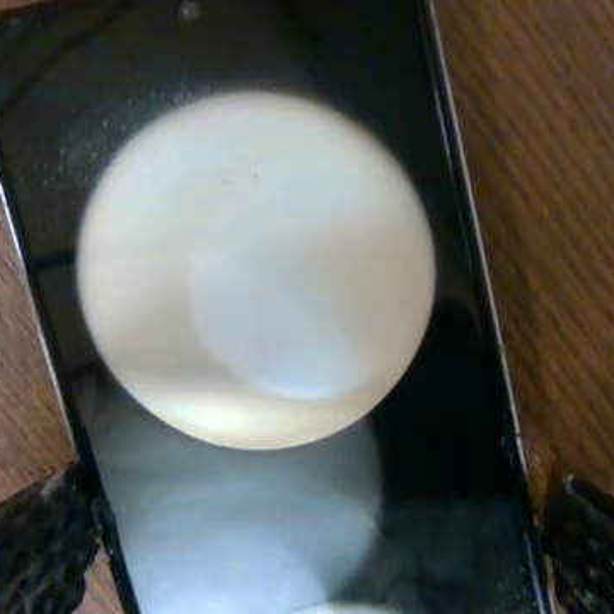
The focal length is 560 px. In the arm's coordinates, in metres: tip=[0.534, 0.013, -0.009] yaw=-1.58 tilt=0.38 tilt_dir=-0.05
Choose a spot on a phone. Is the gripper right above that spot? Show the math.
Phone: at (370, 521)
Spot straight below the gripper: (326, 504)
Offset right in the image ≈ 0.006 m
Offset up in the image ≈ 0.001 m
Image right, in the arm's axes = (cos(yaw), sin(yaw)) = (cos(-1.58), sin(-1.58)) = (-0.009, -1.000)
Image up, in the arm's axes = (-sin(yaw), cos(yaw)) = (1.000, -0.009)
Move = offset right × image right + offset up × image up = 0.006 × (-0.009, -1.000) + 0.001 × (1.000, -0.009) = (0.001, -0.006) m
Goal = tip + move = (0.534, 0.013) + (0.001, -0.006) = (0.535, 0.007) m
Distance to move = √(0.001² + (-0.006)²) = 0.006 m
Lined up (within 0.02 m)? 0.006 < 0.02, so yes
